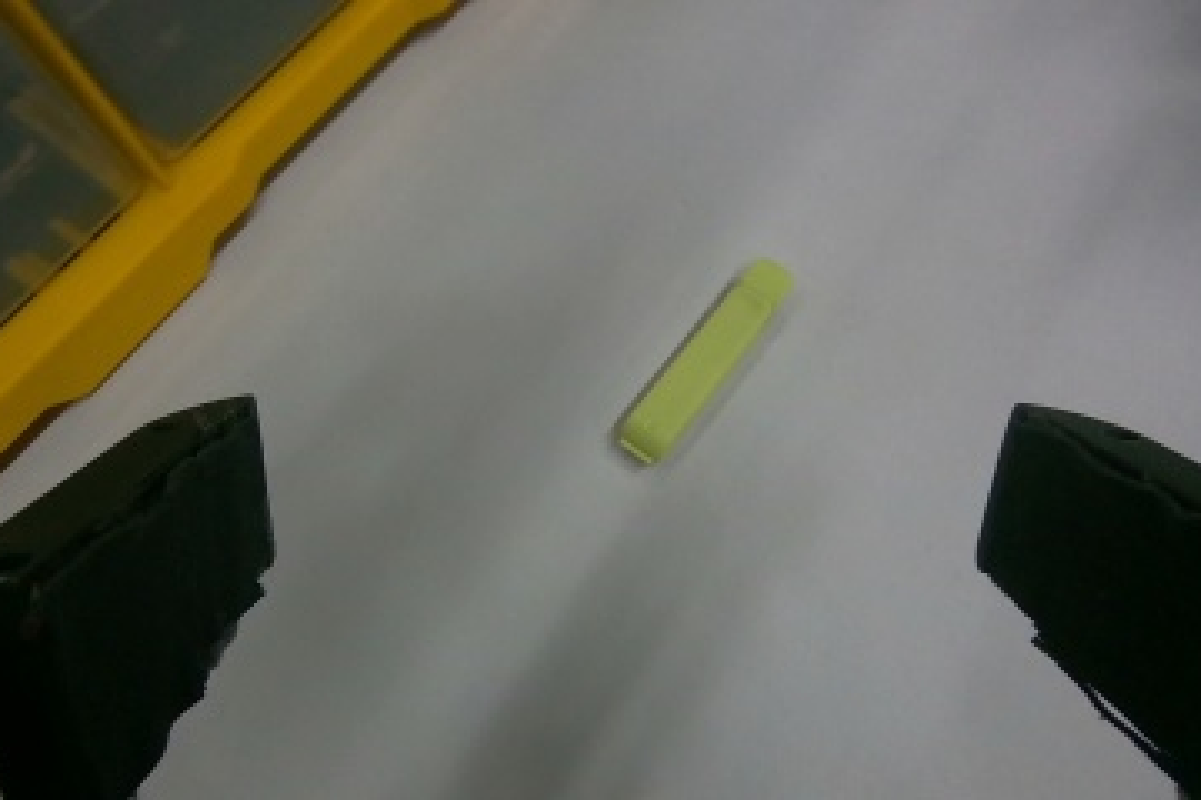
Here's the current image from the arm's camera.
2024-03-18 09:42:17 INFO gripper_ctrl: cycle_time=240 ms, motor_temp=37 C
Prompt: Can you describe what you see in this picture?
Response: A slim yellow-green object lies on a plain pale surface between two dark gripper fingers, with part of a yellow-framed case with clear panels in the top left corner.

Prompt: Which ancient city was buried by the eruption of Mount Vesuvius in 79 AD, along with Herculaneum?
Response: Pompeii

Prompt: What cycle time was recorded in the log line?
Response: The recorded cycle time was 240 ms.

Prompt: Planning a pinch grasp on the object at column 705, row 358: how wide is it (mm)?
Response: about 14 mm

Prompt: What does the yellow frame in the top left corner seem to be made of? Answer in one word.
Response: Plastic

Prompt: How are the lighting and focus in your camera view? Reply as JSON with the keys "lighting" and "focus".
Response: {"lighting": "dim, with soft shadows", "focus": "slightly soft"}

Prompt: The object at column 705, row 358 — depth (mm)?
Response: about 196 mm

